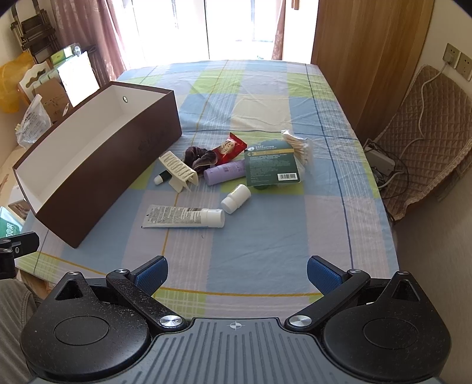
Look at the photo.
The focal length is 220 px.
I want the one farther from the camera, the surface at (69, 78) or the white tube located at (183, 217).
Answer: surface at (69, 78)
How far away from the viewer does the surface at (408, 211) sit, in millimetres?
Answer: 667
Along the viewing direction, how far away is the surface at (209, 107), in millimetres?
Answer: 543
camera to the surface at (360, 235) distance pls
Report lengths in millimetres.
Answer: 333
